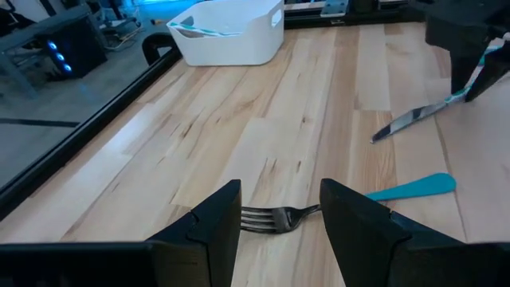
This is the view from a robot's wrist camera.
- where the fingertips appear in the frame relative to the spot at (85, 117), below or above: below
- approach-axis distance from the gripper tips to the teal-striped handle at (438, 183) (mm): 108
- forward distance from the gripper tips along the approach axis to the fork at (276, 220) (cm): 9.7
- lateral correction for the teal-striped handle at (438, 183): right
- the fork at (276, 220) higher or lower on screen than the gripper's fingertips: lower
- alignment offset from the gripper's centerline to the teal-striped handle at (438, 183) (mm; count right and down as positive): (152, 55)
